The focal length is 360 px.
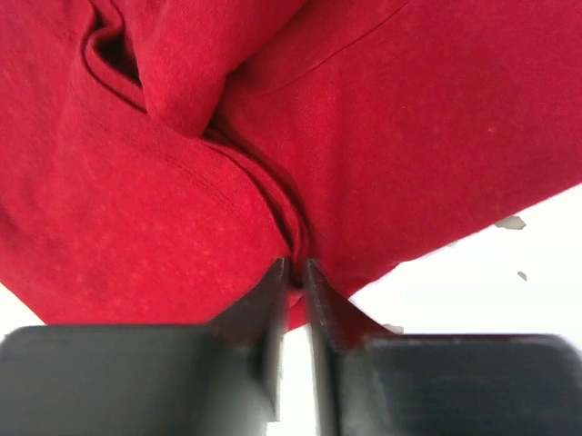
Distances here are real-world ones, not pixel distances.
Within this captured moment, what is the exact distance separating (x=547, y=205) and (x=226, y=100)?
0.129 meters

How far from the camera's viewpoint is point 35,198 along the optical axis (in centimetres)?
19.6

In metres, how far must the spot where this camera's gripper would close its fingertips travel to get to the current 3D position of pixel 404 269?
0.049

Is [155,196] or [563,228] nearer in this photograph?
[563,228]

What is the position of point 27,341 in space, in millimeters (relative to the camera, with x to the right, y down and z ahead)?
(-25, 11, 33)

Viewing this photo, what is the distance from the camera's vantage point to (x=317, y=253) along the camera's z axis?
0.159m

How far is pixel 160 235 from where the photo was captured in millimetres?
184

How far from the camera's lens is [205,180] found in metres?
0.157

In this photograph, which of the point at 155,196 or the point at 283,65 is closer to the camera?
the point at 283,65

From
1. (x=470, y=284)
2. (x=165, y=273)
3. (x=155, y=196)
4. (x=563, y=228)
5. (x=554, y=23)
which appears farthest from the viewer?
(x=165, y=273)

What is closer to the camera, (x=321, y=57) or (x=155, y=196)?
(x=321, y=57)

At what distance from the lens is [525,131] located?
12.0cm

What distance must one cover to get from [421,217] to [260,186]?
6.7 cm

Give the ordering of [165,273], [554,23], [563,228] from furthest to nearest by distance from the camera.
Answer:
1. [165,273]
2. [563,228]
3. [554,23]

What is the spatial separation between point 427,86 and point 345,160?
0.128 ft

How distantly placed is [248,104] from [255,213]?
0.045m

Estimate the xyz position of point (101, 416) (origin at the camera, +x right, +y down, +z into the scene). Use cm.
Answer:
(-1.6, 1.6, 2.9)

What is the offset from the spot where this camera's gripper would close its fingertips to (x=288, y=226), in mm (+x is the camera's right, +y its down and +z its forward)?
(-3, -17, 4)

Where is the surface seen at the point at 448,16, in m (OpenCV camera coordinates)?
(0.048, -0.066, 0.113)

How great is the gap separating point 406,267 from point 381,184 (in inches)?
1.63

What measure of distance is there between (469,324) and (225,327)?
124 millimetres

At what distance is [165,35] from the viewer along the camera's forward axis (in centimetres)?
10.5

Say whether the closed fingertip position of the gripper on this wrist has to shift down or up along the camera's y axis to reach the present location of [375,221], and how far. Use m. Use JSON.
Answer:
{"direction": "up", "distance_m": 0.019}

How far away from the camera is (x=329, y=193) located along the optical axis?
0.147 m

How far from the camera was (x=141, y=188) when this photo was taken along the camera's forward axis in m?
0.171

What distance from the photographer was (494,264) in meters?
0.144

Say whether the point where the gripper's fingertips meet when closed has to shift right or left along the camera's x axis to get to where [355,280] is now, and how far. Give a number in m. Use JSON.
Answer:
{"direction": "right", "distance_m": 0.027}
